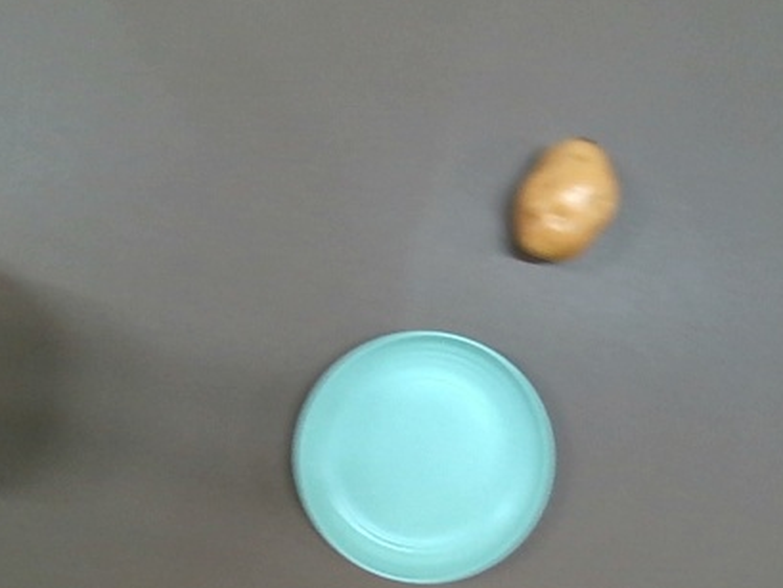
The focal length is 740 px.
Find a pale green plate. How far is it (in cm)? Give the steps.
Location: (424, 437)
Edges: (293, 457), (554, 457)
Apparent span = 554 - 293 = 261 px
True span ≈ 20.2 cm
Depth = focal length * true span / apparent span = 740 * 20.2 / 261 = 57.3 cm
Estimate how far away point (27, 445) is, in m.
0.587
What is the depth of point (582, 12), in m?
0.565
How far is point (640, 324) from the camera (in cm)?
58.8
